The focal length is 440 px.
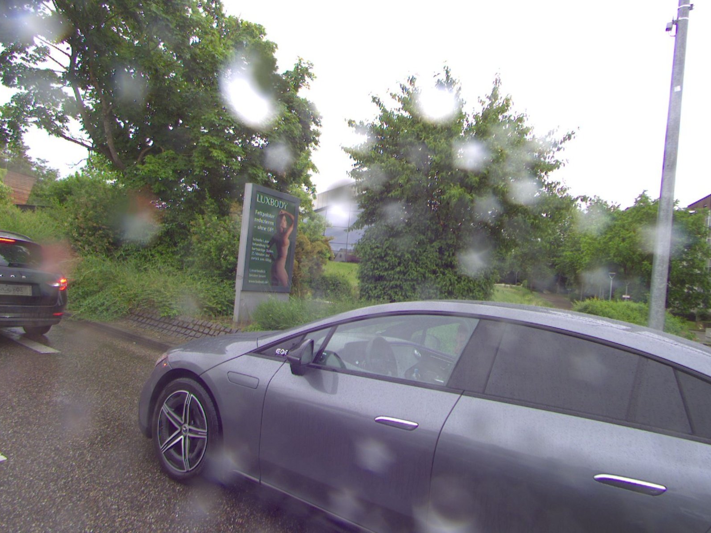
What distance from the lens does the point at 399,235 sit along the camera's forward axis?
772cm

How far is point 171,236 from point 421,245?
714 centimetres

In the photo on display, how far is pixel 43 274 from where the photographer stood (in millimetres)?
5987

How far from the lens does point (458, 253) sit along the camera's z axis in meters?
7.52

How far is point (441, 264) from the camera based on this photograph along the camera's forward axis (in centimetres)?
726

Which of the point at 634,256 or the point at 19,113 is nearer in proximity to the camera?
the point at 19,113

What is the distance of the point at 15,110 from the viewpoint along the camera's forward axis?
542 inches

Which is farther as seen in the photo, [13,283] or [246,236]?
[246,236]

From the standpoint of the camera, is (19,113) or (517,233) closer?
(517,233)

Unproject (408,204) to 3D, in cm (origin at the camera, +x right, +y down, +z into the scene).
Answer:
(93, -104, 773)

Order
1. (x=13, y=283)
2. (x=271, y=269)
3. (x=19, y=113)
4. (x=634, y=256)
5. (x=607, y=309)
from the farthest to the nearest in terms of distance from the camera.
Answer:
(x=634, y=256)
(x=607, y=309)
(x=19, y=113)
(x=271, y=269)
(x=13, y=283)

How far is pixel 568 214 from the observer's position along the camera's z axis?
7325mm

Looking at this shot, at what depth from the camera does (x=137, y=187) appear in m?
10.6

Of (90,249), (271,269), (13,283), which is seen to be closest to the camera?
(13,283)

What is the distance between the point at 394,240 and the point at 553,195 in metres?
3.42

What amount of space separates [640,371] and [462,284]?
5.53m

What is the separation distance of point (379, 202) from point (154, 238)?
5.93 meters

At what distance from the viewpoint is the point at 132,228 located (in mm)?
10687

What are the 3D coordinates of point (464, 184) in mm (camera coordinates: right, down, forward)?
(1661, -1205, 6726)

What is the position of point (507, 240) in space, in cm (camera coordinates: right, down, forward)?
(266, -44, 763)

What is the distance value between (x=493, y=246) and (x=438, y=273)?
49.3 inches

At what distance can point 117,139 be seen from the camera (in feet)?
42.5

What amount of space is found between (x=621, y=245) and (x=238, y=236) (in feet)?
120
